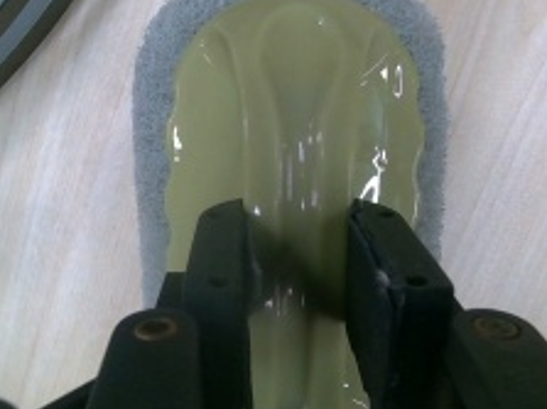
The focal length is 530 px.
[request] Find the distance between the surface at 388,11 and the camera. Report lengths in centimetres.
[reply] about 12.3 centimetres
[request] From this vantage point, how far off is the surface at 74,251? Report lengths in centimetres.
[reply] about 17.8 centimetres
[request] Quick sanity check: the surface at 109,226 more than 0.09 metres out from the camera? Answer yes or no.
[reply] yes
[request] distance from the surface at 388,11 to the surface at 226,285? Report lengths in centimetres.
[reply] about 8.0 centimetres
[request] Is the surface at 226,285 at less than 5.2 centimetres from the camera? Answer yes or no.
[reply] no
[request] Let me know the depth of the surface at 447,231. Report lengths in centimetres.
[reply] about 19.4 centimetres
